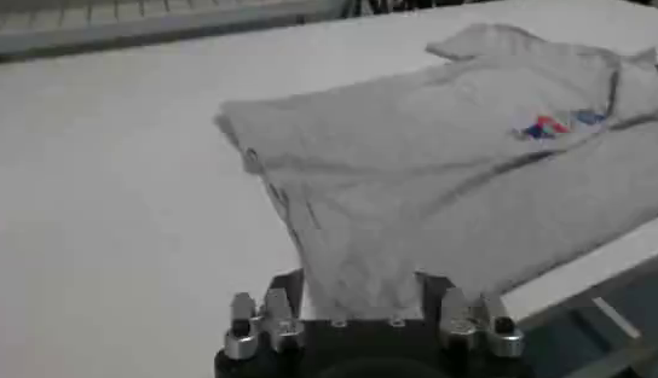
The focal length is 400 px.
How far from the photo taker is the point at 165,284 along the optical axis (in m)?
0.283

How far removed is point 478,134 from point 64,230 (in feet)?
1.280

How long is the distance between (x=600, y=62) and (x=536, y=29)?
0.491 feet

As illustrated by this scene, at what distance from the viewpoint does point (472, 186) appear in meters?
0.351

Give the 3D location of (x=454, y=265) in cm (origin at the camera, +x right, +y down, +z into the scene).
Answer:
(9.1, 5.5, 29.0)

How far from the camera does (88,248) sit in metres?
0.310

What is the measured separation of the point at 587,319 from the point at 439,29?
2.541 feet

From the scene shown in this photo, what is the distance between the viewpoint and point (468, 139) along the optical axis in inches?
15.86

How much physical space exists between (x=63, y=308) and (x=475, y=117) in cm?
41.1

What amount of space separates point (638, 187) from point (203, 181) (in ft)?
1.280

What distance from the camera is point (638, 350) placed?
81.2 centimetres

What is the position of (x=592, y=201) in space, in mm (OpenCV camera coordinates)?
(226, 10, 337)

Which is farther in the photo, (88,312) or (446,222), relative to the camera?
(446,222)

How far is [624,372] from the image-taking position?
0.873 meters

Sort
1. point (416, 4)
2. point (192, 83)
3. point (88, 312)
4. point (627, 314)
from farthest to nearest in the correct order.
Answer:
point (416, 4)
point (627, 314)
point (192, 83)
point (88, 312)

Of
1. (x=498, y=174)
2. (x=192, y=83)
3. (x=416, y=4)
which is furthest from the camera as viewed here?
(x=416, y=4)

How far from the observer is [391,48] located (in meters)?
0.591

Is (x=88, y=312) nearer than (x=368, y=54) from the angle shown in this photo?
Yes

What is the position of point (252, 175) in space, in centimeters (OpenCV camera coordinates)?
(-7.1, -1.2, 36.8)

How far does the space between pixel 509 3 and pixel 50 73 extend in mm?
799

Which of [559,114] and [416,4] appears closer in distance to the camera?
[559,114]

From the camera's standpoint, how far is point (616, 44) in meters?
0.605

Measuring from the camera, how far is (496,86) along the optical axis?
1.604 ft
